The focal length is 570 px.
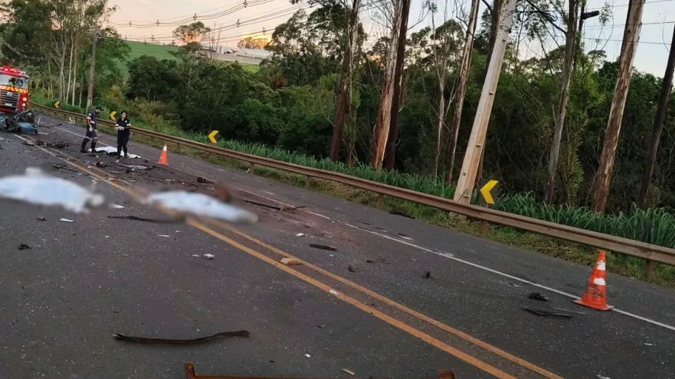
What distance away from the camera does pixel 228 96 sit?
50.9 m

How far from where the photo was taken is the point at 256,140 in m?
49.3

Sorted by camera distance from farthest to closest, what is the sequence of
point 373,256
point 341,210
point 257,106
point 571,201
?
point 257,106 > point 571,201 > point 341,210 > point 373,256

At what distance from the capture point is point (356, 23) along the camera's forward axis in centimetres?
2663

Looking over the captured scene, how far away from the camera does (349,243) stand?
911cm

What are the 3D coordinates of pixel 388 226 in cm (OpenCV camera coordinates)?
(106, 78, 1192)

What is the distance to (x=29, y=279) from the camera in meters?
5.29

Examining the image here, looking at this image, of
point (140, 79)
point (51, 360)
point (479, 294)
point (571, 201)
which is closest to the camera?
point (51, 360)

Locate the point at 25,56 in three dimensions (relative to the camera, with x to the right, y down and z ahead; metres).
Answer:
(-40.57, -17.25, 71.28)

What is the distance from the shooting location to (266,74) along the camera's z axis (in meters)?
62.4

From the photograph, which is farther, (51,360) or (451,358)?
(451,358)

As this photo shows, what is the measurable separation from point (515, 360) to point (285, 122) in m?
45.5

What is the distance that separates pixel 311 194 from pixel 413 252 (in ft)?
25.0

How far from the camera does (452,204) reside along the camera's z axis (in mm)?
13283

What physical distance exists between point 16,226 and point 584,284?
312 inches

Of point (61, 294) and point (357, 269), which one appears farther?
point (357, 269)

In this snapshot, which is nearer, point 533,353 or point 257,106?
point 533,353

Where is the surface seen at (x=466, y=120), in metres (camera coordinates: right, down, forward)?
(8.60, -4.63, 38.63)

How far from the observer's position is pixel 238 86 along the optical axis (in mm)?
51230

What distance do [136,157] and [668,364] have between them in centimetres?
1675

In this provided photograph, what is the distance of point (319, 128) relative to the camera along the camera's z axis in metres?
41.6

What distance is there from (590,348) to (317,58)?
174 feet

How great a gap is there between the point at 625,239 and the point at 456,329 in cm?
604
